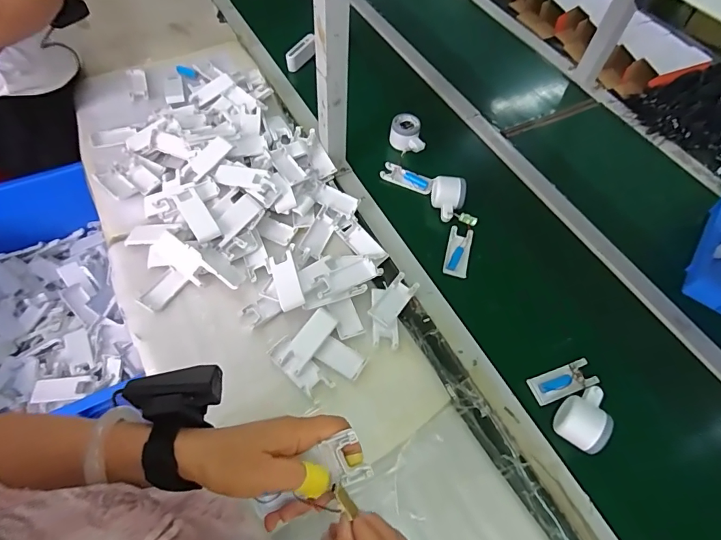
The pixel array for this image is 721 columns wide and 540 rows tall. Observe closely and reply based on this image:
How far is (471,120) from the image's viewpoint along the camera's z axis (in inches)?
36.78

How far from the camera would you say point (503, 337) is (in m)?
0.684

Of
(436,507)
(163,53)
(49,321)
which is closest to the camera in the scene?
(436,507)

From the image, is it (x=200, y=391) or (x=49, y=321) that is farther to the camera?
(x=49, y=321)

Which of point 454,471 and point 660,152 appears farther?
point 660,152

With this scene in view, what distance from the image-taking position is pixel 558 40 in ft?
3.674

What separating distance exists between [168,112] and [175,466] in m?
0.733

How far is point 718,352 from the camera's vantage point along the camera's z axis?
26.30 inches

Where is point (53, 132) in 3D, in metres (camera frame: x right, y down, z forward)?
(-0.732, -0.328, 0.992)

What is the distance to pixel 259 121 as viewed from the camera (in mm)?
816

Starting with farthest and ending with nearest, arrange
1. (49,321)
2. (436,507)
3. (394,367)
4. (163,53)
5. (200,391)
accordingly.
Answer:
(163,53) → (49,321) → (394,367) → (436,507) → (200,391)

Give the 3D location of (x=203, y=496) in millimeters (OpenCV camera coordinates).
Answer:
(-154, 222, 416)

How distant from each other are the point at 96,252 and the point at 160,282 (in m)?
0.394

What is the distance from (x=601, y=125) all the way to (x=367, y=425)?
84.4cm

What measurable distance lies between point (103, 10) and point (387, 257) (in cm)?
102.1

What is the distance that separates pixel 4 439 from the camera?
318 mm

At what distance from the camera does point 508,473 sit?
555 millimetres

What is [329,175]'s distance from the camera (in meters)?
0.780

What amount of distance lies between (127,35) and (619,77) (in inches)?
48.07

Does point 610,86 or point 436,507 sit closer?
point 436,507

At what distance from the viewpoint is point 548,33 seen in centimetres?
113.1

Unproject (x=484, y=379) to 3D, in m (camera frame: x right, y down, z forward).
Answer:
(0.182, 0.162, 0.622)

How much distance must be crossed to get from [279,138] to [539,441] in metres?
0.672
